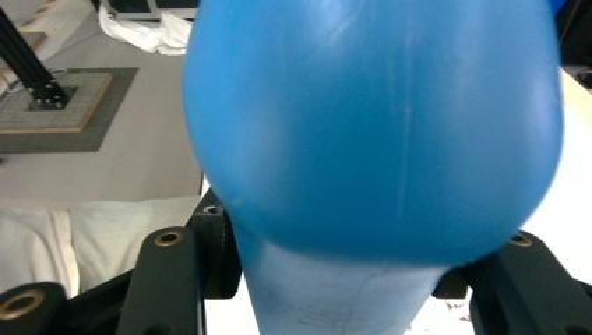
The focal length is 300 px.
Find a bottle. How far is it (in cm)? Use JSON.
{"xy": [370, 126], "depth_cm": 4.4}
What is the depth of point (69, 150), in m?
1.30
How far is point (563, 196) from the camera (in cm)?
33.7
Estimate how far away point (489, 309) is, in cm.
6.4
